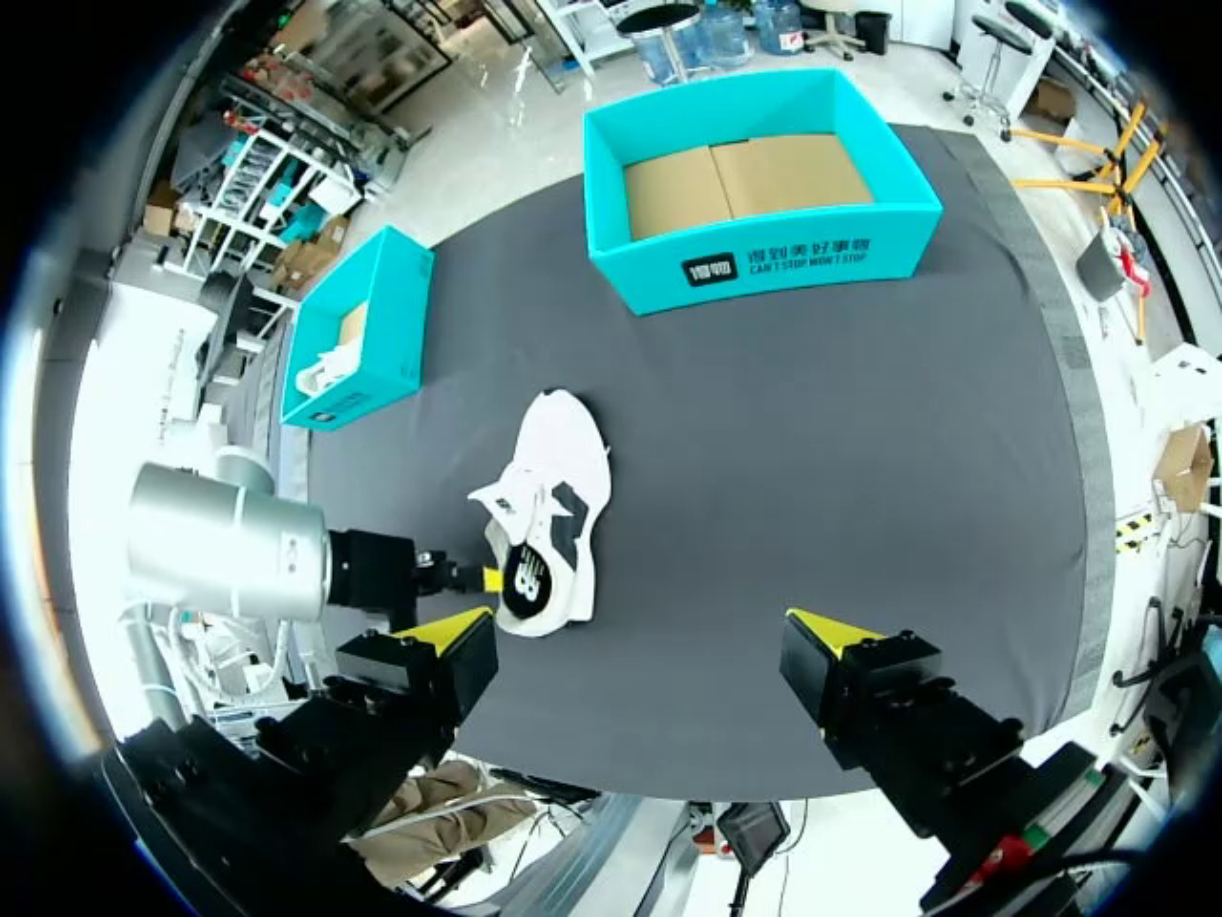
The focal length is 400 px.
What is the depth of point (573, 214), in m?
0.539
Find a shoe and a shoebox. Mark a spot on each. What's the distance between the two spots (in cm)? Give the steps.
Shoe: pixel (548, 497), depth ≈ 42.0 cm
Shoebox: pixel (745, 182), depth ≈ 45.0 cm
Difference across the image ≈ 50.3 cm
Depth difference = 45.0 - 42.0 = 3.0 cm
Distance = sqrt(difference across the image^2 + depth difference^2) = sqrt(50.3^2 + 3.0^2) = 50.4 cm
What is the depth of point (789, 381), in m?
0.425
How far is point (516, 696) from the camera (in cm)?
50.7
